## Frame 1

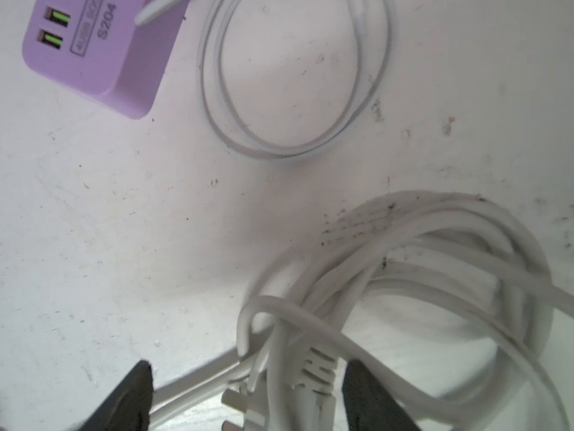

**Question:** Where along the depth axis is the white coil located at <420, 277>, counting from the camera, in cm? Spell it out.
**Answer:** fourteen centimetres

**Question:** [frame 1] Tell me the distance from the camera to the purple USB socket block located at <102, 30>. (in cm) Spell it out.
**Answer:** eleven centimetres

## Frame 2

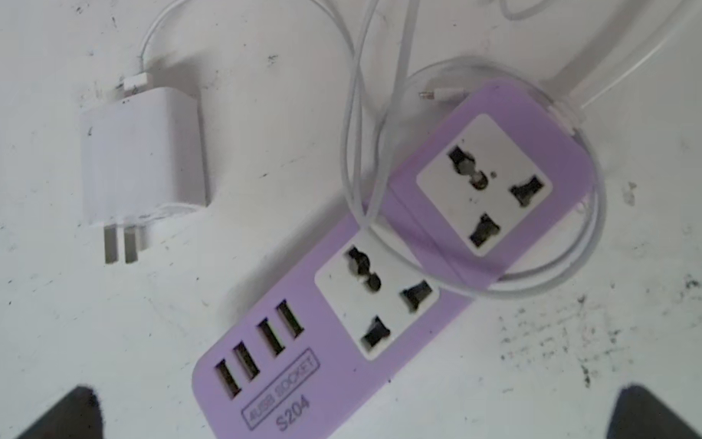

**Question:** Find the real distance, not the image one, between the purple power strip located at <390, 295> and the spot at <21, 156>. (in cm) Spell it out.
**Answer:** twenty-two centimetres

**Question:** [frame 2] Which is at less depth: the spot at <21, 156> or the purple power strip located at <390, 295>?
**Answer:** the purple power strip located at <390, 295>

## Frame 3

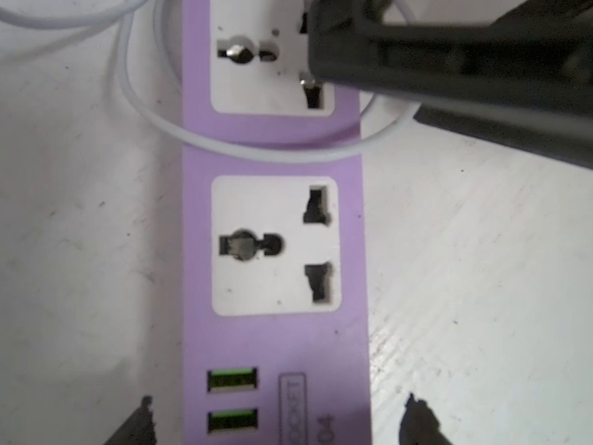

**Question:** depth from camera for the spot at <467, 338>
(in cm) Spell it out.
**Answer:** thirteen centimetres

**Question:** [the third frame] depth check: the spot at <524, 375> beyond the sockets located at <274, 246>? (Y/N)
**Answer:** Y

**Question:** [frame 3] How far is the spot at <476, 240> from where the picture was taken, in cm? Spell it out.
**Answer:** thirteen centimetres

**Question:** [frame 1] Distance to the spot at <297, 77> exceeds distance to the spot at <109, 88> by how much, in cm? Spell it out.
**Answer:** three centimetres

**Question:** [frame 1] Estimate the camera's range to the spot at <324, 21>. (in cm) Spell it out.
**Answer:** fourteen centimetres

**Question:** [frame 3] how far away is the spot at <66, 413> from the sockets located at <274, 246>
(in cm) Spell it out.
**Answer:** nine centimetres

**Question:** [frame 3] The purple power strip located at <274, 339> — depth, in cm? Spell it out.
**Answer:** eight centimetres

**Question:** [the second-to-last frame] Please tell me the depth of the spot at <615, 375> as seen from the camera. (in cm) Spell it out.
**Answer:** nineteen centimetres

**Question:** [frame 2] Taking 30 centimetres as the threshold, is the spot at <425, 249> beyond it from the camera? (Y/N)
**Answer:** N

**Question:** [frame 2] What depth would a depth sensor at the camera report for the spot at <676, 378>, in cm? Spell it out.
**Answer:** nineteen centimetres

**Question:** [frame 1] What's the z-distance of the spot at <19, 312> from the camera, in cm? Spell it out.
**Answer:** fifteen centimetres

